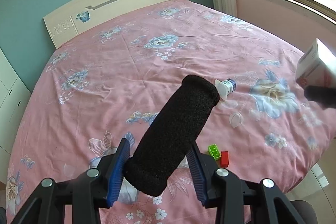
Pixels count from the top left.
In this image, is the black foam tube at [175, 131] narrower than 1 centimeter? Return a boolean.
False
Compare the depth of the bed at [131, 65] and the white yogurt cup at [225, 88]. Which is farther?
bed
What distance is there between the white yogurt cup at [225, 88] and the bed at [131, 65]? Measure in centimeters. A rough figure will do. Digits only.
51
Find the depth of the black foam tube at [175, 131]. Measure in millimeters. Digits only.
95
